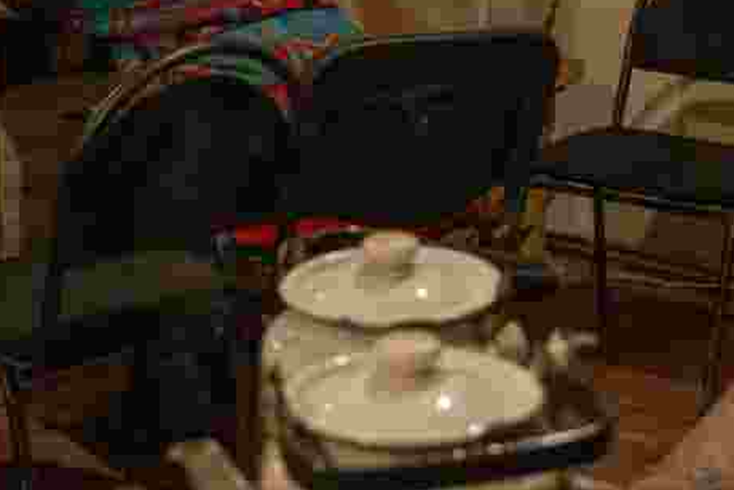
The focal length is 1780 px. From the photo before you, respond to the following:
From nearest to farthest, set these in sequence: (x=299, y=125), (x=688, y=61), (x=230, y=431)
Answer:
(x=299, y=125), (x=230, y=431), (x=688, y=61)

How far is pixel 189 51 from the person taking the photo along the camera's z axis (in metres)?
2.08

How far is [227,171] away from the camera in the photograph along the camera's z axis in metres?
2.23

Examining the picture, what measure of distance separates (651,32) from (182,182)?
1.51m

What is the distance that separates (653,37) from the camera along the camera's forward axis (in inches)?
136

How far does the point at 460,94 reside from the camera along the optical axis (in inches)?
91.7

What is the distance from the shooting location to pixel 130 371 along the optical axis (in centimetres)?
302

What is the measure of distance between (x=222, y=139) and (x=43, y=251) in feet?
1.64

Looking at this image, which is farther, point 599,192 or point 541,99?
point 599,192

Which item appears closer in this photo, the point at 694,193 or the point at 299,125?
the point at 299,125

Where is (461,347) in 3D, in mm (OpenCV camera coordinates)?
(37, 40, 696)

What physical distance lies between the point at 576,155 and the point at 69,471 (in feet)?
3.49

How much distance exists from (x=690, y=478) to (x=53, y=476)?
86.4 inches

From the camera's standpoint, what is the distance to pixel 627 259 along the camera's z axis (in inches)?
156

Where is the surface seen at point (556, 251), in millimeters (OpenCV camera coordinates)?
(426, 14, 4035)

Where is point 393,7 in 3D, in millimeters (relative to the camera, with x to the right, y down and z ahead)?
(51, -457, 3409)

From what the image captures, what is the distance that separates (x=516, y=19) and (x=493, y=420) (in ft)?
10.0

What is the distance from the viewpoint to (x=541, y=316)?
363cm

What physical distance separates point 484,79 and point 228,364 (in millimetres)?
834

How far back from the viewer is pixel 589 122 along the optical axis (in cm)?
398

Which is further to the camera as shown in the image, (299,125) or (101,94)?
(101,94)

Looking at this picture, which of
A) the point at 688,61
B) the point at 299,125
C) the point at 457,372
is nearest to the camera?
the point at 457,372

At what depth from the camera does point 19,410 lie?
216 centimetres
